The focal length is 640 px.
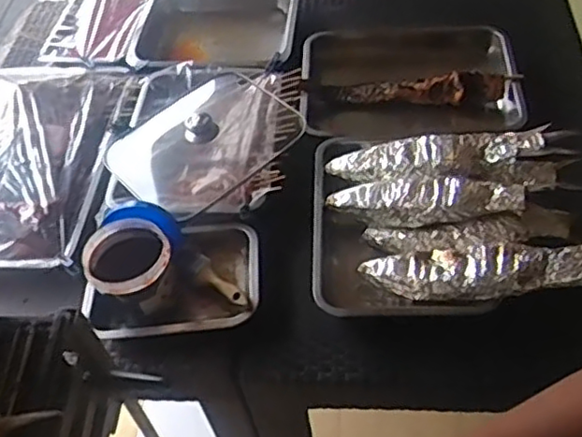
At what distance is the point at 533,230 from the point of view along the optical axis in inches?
36.90

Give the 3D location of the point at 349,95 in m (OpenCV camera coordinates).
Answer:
(0.114, -0.239, 1.249)

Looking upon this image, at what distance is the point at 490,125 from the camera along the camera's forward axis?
1.231 metres

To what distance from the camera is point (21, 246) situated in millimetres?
1033

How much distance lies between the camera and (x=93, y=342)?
0.809 meters

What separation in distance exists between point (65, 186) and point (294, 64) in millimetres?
482

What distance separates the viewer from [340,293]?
102.9 centimetres

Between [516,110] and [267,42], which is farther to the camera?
[267,42]

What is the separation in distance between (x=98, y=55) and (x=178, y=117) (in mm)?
232

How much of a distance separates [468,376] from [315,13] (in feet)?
2.811

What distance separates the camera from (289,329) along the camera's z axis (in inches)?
36.82

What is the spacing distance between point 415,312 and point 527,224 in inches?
8.38

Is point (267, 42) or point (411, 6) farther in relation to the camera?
point (411, 6)

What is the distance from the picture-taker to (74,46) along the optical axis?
137.1 centimetres

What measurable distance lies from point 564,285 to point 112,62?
37.63 inches

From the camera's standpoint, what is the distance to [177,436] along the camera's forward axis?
5.088ft

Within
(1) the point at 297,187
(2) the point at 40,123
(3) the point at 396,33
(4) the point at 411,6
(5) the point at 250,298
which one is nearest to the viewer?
(5) the point at 250,298

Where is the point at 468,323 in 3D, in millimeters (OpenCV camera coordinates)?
(251, 148, 903)

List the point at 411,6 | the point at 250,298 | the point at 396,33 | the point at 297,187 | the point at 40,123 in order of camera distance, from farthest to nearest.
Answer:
the point at 411,6 → the point at 396,33 → the point at 40,123 → the point at 297,187 → the point at 250,298

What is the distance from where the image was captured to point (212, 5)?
146.2cm

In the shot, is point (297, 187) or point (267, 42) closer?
point (297, 187)

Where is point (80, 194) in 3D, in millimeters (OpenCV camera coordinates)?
(-366, -42, 1130)

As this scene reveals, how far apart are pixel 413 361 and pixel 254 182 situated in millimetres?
379
